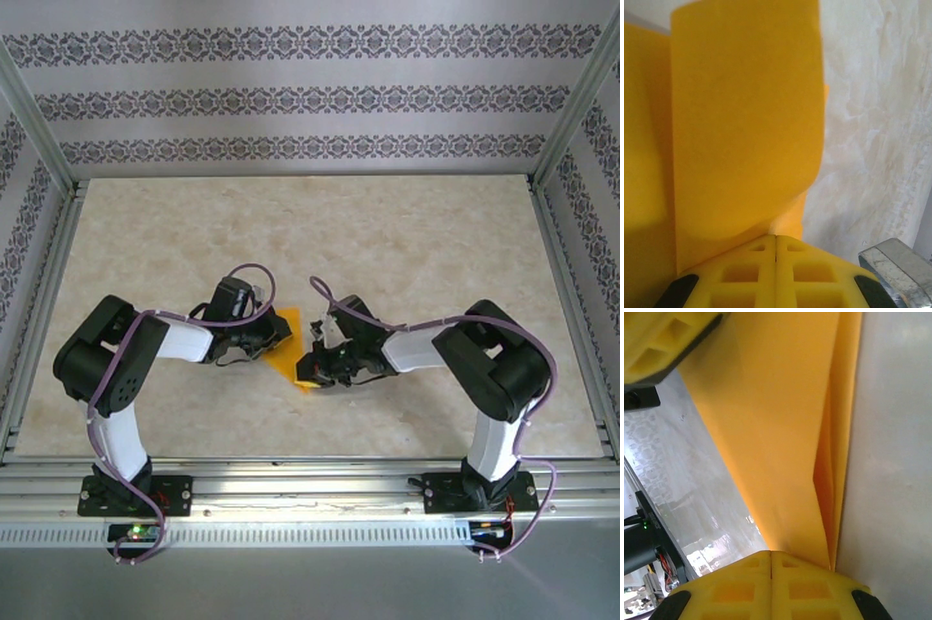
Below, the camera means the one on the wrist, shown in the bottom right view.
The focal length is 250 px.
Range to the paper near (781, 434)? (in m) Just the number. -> 0.067
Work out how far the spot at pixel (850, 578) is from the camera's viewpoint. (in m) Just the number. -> 0.072
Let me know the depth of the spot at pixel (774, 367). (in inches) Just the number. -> 2.4
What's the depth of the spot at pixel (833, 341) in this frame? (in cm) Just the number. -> 4.9
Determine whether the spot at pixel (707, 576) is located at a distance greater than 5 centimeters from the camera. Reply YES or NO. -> YES
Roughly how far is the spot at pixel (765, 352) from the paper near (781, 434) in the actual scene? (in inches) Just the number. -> 0.8
